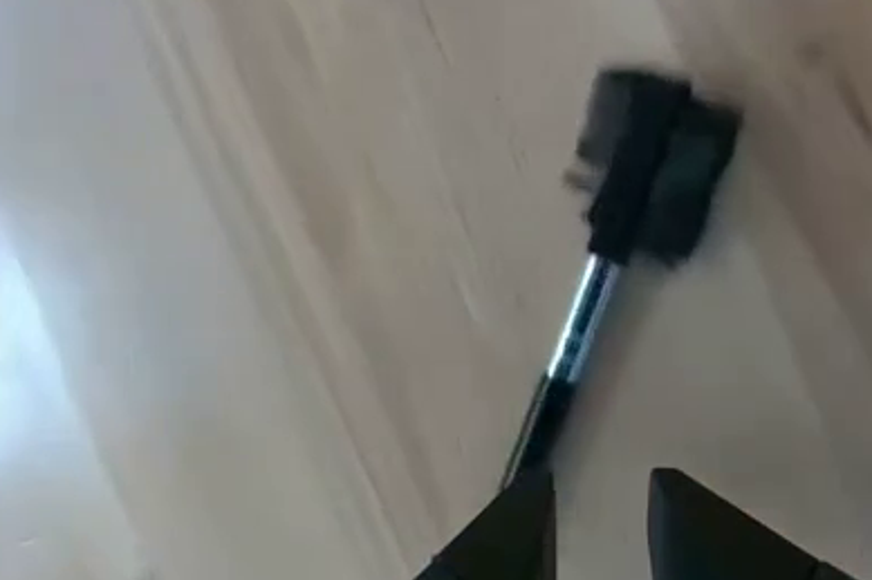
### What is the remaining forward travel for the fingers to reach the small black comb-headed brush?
Around 2cm.

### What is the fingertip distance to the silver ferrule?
Around 4cm.

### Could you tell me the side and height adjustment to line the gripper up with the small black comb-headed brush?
Right 1cm, up 5cm.

